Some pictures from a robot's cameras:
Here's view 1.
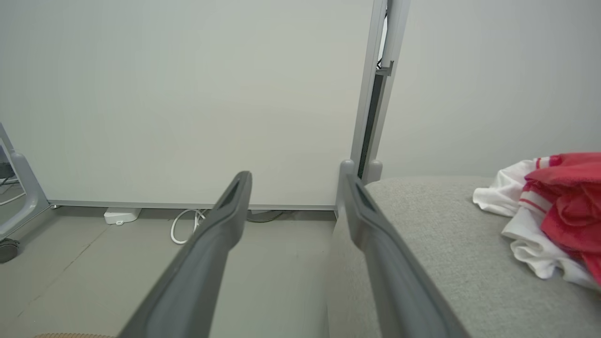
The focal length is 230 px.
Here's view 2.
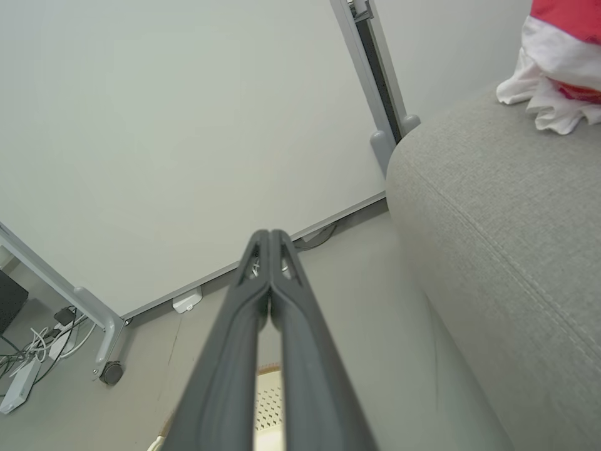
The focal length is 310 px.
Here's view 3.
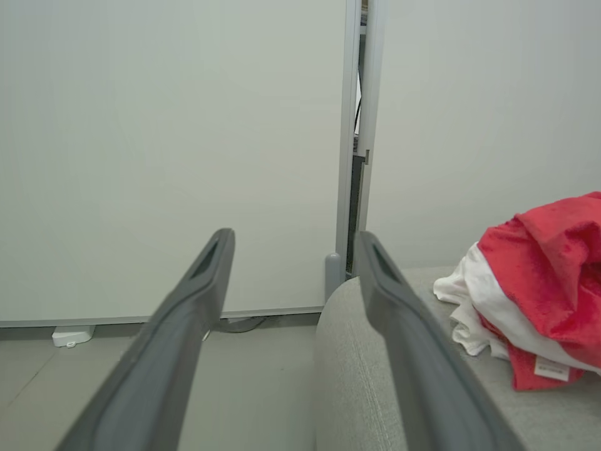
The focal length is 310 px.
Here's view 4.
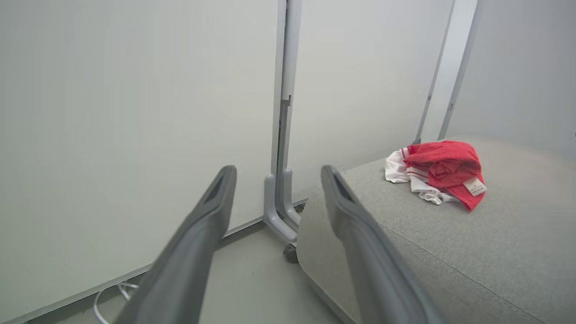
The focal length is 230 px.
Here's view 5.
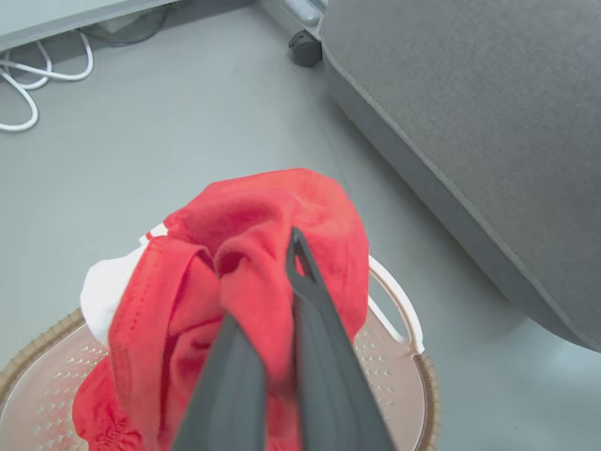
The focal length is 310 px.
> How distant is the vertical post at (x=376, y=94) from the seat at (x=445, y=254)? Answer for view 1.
448mm
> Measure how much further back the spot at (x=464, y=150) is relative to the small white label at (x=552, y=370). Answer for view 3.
448mm
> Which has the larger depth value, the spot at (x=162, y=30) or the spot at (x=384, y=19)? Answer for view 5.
the spot at (x=162, y=30)
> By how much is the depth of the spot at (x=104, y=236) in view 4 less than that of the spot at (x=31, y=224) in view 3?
186mm
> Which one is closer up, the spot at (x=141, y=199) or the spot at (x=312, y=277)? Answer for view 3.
the spot at (x=141, y=199)
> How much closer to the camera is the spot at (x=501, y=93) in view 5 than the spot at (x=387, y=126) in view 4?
890mm
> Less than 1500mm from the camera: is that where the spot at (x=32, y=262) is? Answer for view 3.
yes
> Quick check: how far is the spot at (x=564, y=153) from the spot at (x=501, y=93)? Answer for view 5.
76mm
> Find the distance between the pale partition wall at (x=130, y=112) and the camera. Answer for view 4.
454mm
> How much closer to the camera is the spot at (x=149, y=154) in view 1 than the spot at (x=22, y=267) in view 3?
95mm
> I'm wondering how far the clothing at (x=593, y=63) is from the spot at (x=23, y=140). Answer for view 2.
943mm
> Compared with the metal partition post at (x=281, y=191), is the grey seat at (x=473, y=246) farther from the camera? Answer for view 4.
no
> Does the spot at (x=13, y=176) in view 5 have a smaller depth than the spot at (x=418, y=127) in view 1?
yes
